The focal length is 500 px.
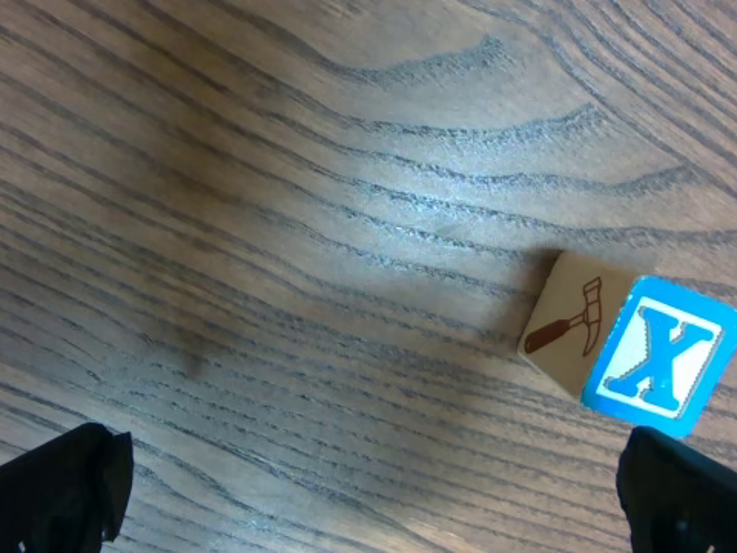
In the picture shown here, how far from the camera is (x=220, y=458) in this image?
0.427 feet

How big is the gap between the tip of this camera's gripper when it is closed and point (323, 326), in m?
0.04

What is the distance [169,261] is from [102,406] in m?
0.04

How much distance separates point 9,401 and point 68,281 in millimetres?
34

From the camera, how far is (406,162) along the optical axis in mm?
122

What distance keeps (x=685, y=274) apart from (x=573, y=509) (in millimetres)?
76

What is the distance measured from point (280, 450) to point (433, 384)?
0.04 metres

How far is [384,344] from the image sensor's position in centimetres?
13.1

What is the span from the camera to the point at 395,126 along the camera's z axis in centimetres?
12.0

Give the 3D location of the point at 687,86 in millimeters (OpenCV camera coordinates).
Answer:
(82, -49, 129)

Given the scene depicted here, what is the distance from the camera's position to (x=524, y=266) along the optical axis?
0.13 metres

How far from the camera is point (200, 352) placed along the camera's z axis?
0.12 m

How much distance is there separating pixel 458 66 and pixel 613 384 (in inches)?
3.17

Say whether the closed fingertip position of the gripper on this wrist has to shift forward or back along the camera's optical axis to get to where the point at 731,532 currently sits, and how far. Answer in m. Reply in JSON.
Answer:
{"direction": "back", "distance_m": 0.031}

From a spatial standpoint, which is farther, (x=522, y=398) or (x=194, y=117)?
(x=522, y=398)

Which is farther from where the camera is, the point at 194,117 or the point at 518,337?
the point at 518,337

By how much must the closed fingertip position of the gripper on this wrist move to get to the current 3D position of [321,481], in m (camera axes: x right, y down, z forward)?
(-0.010, 0.022, 0.041)

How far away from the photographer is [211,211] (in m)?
0.12

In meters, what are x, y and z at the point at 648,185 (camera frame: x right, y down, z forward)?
(0.074, -0.024, 0.133)

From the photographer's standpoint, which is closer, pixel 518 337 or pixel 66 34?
pixel 66 34

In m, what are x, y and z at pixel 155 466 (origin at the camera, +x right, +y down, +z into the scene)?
(-0.056, 0.050, 0.128)

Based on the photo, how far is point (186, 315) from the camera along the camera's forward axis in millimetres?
121

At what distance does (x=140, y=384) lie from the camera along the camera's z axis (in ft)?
0.40

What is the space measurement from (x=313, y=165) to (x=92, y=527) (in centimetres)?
8.7

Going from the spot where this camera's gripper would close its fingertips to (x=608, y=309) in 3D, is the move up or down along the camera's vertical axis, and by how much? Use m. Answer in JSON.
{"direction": "up", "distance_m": 0.027}
